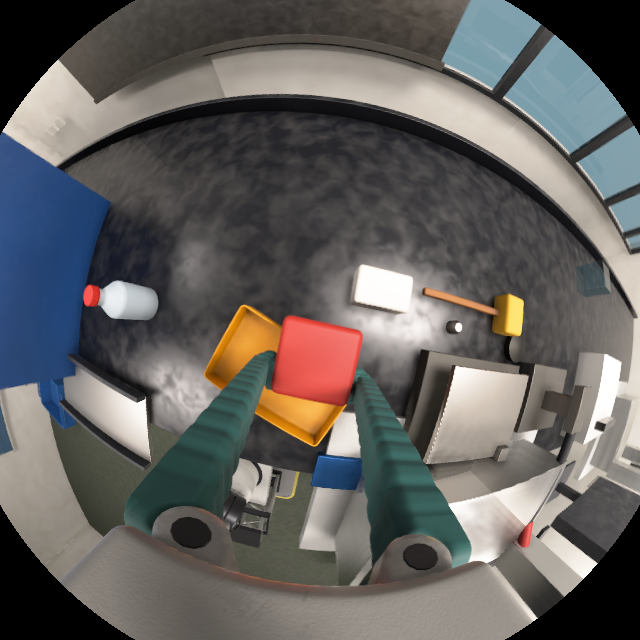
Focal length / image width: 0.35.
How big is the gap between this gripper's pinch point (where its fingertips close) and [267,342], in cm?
11.1

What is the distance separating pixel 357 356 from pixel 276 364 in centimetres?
8.9

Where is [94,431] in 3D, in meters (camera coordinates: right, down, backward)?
(-0.589, 0.291, -0.310)

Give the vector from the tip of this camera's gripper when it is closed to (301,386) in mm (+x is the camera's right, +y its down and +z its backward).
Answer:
(-9, -5, 59)

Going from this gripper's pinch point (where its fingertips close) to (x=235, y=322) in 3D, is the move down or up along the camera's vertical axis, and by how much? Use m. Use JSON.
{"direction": "up", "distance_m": 0.073}

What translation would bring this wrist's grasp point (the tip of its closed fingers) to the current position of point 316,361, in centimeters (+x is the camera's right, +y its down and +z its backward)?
(0.7, -3.3, 5.8)

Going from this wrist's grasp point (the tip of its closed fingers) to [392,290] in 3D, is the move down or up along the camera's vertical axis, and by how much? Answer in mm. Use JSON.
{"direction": "up", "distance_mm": 122}

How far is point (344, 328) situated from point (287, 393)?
0.095 m

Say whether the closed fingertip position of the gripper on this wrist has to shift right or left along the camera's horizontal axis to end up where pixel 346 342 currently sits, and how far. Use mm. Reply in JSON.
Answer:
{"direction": "right", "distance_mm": 40}

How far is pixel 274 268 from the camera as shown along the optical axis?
1.214 ft

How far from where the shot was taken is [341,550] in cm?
27.7

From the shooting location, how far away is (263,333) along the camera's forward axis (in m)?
0.363

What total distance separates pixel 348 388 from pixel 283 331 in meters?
0.094

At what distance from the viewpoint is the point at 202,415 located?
9.0 cm

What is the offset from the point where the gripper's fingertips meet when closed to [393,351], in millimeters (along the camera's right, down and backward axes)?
(139, -23, -77)

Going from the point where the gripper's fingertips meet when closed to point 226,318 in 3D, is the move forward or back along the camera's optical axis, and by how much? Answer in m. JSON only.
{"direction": "forward", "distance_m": 0.073}

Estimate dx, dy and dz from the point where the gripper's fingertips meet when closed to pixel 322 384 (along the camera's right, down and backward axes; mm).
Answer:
(14, -8, 59)

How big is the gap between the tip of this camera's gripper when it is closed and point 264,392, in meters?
0.118

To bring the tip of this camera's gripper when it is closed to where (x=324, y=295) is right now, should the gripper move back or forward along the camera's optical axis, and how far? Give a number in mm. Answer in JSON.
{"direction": "forward", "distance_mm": 78}

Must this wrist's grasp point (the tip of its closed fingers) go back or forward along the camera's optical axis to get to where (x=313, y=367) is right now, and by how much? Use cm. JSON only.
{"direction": "back", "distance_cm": 5.8}
